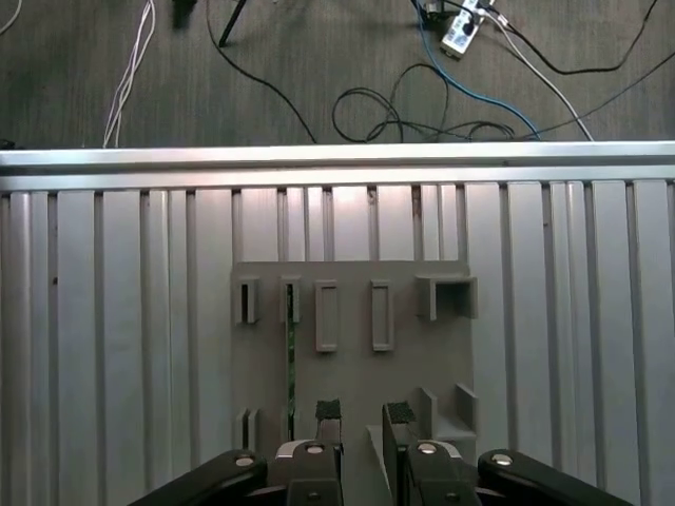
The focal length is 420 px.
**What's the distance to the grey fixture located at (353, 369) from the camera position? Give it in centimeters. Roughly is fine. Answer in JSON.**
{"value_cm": 36}

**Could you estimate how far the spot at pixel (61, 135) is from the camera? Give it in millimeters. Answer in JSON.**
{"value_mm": 1199}

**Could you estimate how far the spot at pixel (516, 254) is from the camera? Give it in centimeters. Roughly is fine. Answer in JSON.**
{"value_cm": 37}

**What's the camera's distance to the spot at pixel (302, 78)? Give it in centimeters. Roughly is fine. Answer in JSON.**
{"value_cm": 122}

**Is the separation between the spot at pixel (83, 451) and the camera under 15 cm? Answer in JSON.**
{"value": false}

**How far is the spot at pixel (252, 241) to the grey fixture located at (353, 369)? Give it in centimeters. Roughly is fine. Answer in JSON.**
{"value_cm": 14}

